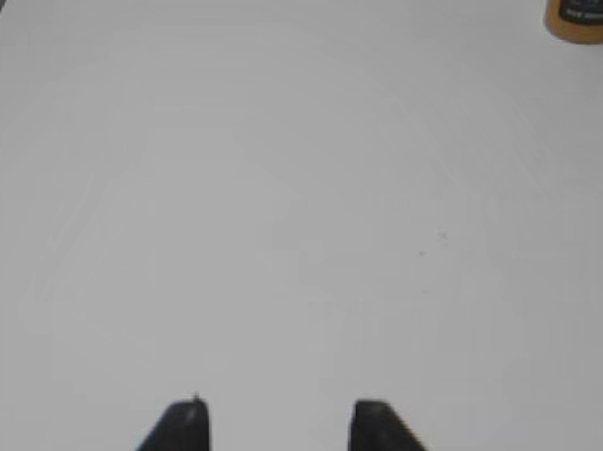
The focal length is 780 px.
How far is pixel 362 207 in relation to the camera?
44.1cm

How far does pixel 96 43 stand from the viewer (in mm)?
567

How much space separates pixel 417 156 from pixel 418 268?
0.09 m

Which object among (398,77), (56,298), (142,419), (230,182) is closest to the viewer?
(142,419)

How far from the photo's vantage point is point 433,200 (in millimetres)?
442

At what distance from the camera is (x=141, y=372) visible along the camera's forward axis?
0.38 metres

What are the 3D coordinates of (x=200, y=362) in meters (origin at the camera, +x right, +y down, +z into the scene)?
(-0.049, 0.067, 0.377)

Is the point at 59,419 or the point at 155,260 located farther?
the point at 155,260

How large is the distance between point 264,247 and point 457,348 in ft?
0.38

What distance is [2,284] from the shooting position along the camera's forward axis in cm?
41.7

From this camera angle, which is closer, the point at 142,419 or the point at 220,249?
the point at 142,419

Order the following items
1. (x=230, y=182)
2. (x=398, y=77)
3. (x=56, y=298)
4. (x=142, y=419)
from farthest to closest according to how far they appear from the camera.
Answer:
(x=398, y=77), (x=230, y=182), (x=56, y=298), (x=142, y=419)

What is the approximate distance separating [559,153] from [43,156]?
30.9 cm

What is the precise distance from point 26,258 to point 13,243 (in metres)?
0.02

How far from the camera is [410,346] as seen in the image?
14.86 inches

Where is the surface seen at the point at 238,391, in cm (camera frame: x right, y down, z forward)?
(-3.0, 7.8, 36.5)

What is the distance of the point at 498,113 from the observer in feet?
1.60

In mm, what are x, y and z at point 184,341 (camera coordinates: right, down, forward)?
(-58, 58, 385)

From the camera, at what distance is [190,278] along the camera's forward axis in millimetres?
413

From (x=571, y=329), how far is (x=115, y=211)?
0.828 feet

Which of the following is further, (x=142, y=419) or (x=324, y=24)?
(x=324, y=24)

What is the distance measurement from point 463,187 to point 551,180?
0.05 meters

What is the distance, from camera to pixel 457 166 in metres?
0.46
